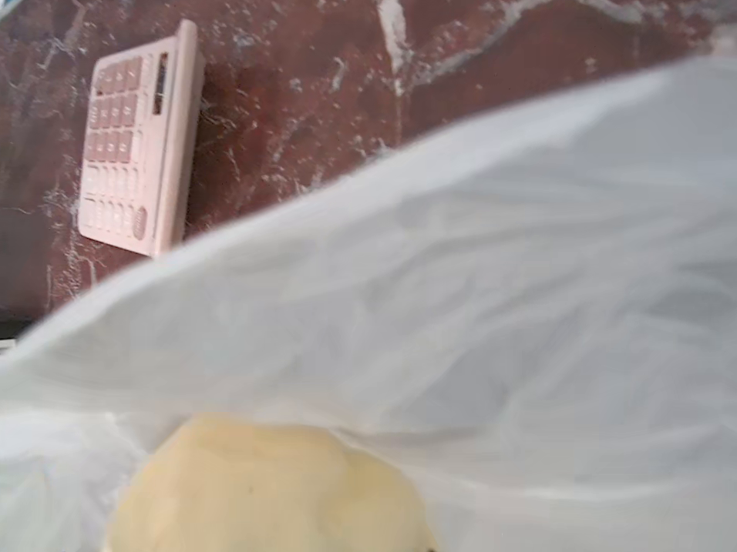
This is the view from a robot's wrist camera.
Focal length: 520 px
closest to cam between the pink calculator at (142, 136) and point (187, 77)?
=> point (187, 77)
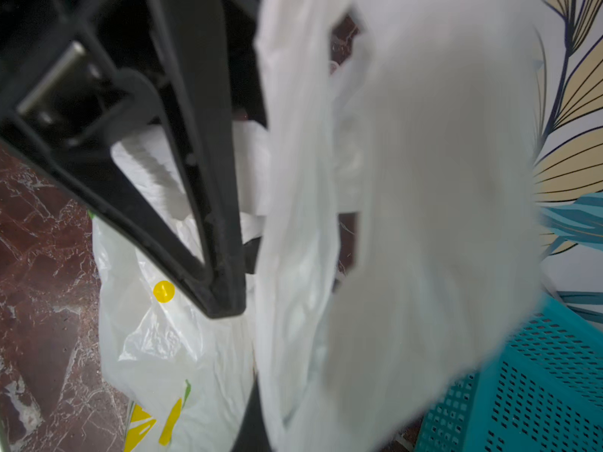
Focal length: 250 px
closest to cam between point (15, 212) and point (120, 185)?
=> point (120, 185)
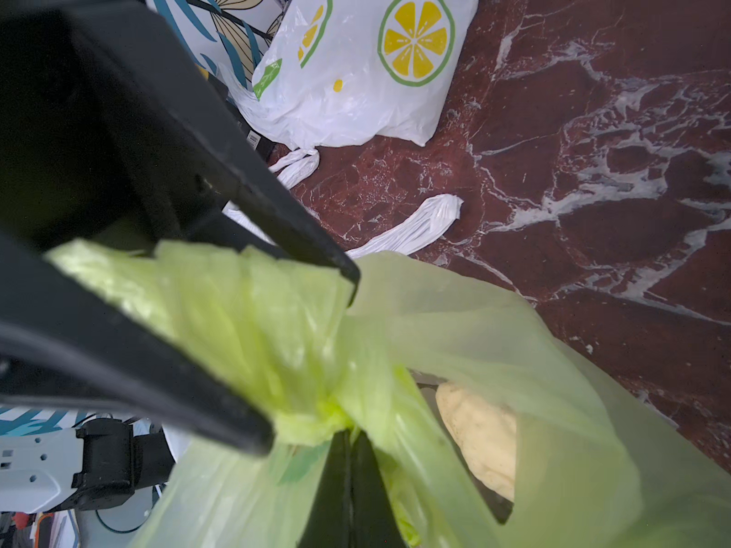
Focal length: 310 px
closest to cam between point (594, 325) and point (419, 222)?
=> point (594, 325)
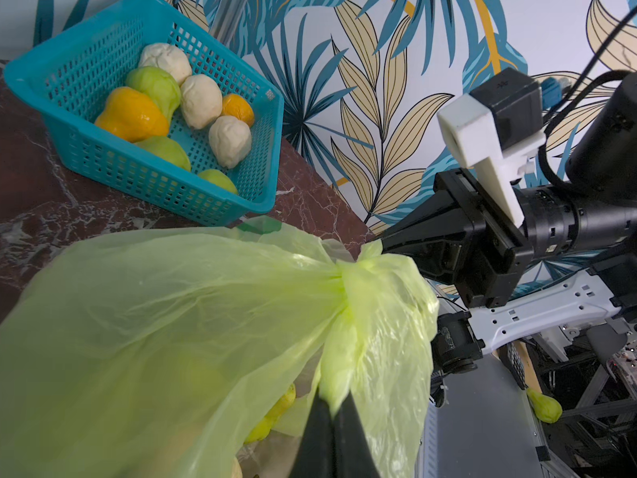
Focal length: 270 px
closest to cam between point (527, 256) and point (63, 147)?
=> point (527, 256)
